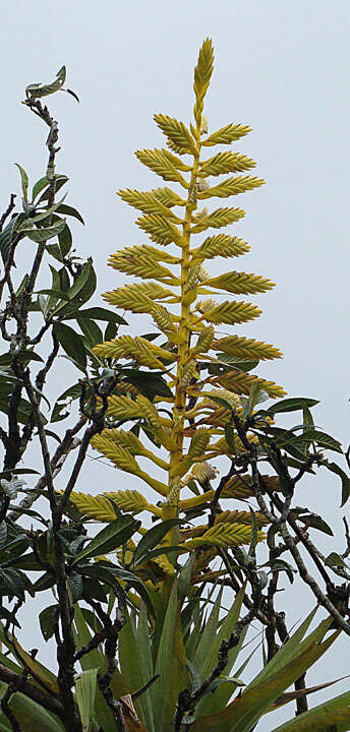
what depth is the green leaf located at (269, 683) at
Use feet. Leave out the unit. Answer: 8.1
Please tell me the depth of point (144, 410) as seen from the camera. Use feet. Leave out the unit. Answer: 9.0
Looking at this photo, what's the depth of point (153, 238), in feet? Leave out the unit. Answer: 9.8
Say the depth of point (242, 521). Use feet. Leave out the unit. Answer: 8.9
Distance of point (91, 589) from the lens, in feet? Leave out the unit. Answer: 8.0
What distance separates point (242, 521) from the green leaf located at (269, 683), in feet? Leave out the unit. Answer: 1.3
